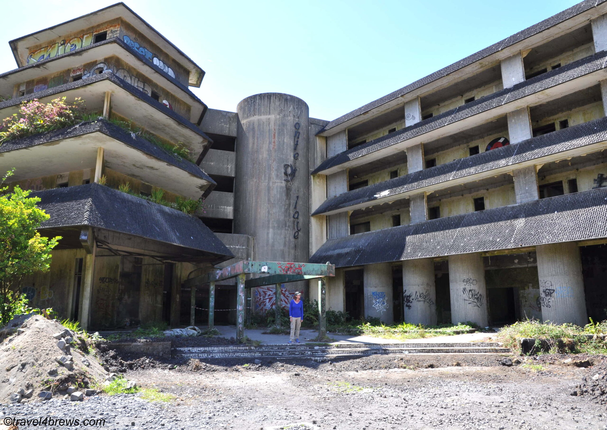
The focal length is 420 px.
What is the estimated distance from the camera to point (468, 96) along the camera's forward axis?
2522cm

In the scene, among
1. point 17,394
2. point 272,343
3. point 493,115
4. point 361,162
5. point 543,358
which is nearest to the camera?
point 17,394

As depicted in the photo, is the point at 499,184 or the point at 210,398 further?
the point at 499,184

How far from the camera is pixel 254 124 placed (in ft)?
99.8

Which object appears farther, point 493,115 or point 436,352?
point 493,115

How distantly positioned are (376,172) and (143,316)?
710 inches

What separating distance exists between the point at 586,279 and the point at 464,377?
18071 millimetres

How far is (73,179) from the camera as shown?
2016cm

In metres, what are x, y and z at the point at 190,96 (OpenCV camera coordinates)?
(-6.53, -6.90, 24.33)

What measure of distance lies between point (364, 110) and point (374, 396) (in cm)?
2304

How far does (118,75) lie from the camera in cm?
2072

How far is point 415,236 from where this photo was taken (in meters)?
22.8

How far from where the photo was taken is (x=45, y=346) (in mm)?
8141

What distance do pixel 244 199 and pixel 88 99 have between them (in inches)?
486

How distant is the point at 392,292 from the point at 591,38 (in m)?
16.5

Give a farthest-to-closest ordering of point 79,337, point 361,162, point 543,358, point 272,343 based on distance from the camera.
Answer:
point 361,162 > point 272,343 > point 543,358 > point 79,337

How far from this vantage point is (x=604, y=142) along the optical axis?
665 inches

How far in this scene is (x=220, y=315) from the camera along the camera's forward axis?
27.7 m

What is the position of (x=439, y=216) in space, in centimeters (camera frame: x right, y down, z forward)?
(841, 7, 2586)

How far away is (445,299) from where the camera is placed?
29.2 m

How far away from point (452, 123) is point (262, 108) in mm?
13838

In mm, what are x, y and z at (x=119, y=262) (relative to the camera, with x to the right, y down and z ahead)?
(-8784, 2243, 20016)

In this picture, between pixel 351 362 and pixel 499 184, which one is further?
pixel 499 184
